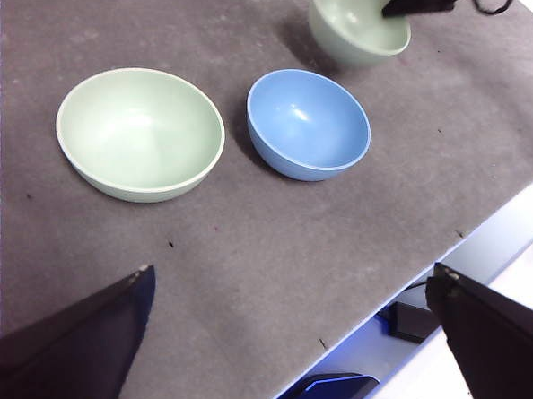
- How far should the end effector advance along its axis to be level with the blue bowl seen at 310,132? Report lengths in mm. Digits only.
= 363
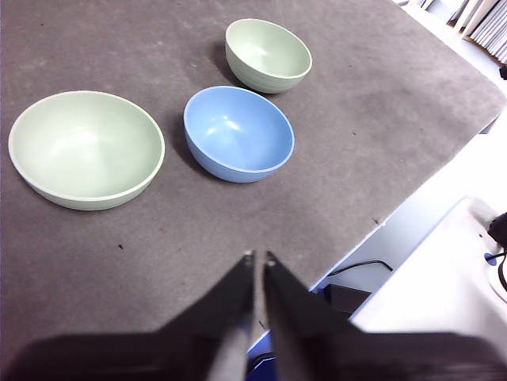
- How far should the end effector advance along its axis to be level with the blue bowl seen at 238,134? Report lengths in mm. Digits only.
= 368
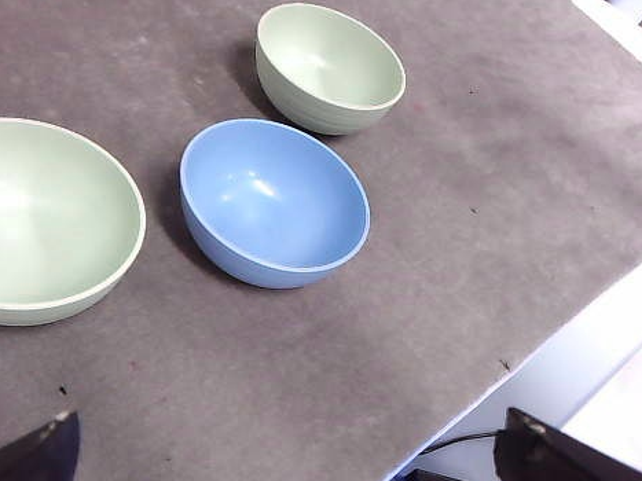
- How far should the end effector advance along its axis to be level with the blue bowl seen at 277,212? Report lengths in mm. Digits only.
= 364
